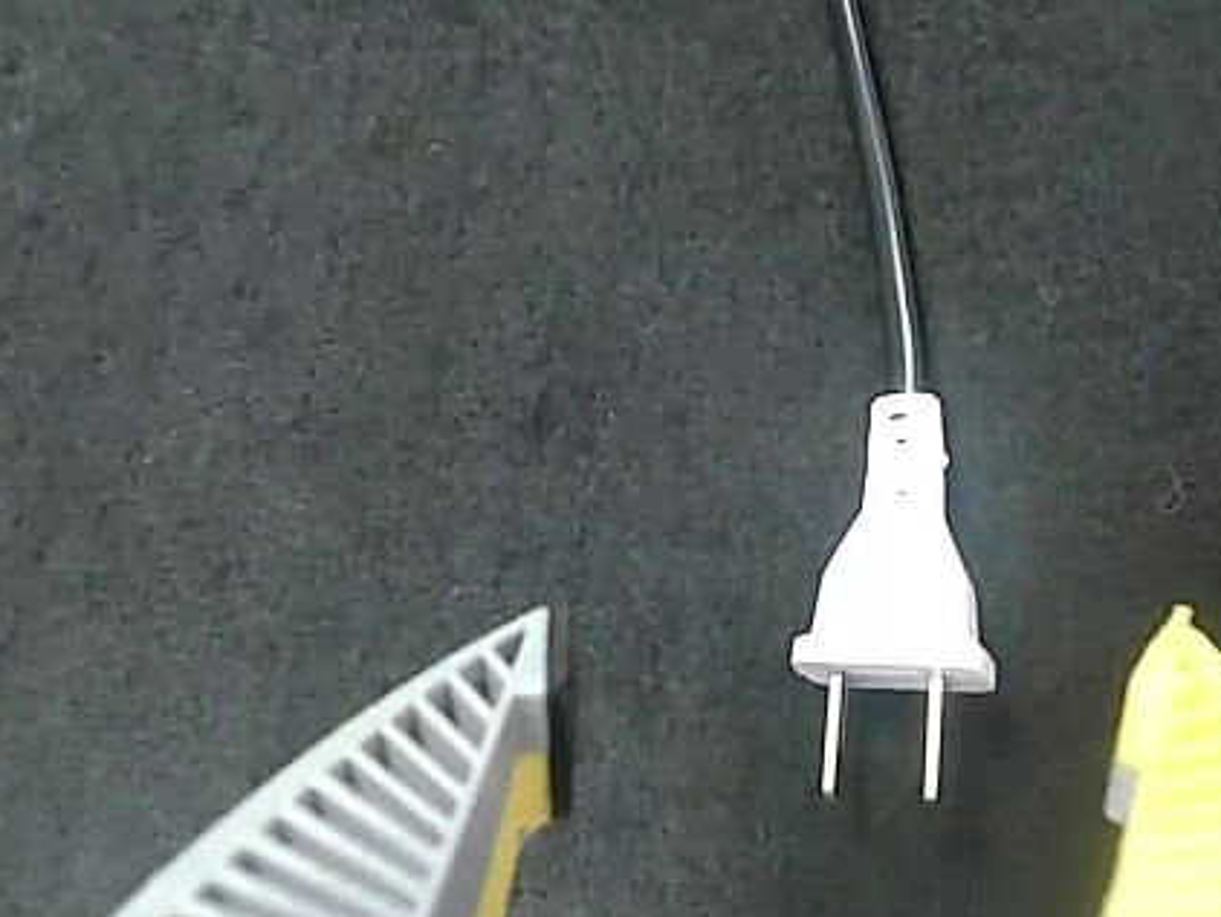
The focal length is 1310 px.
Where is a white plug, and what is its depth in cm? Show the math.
Position in the image: (898, 600)
Endpoints: (814, 617), (970, 585)
Span in pixels = √((970 - 814)² + (617 - 585)²) = 159 px
Real span ≈ 2.0 cm
Depth = focal length × real span / span in pixels = 1310 × 2.0 / 159 = 16.5 cm
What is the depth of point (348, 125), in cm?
19.8
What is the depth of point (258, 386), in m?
0.190
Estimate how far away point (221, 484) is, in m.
0.187
